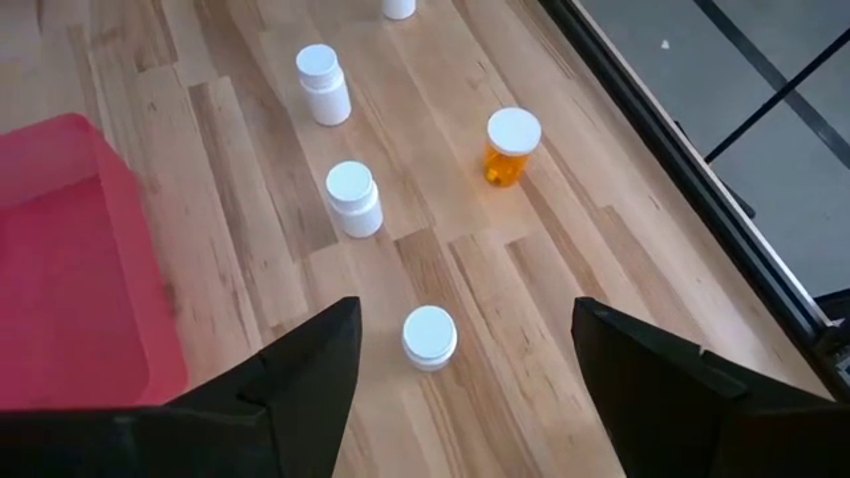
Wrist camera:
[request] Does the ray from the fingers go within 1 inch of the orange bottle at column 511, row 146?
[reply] No
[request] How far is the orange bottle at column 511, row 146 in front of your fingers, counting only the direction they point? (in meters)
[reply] About 0.262 meters, forward only.
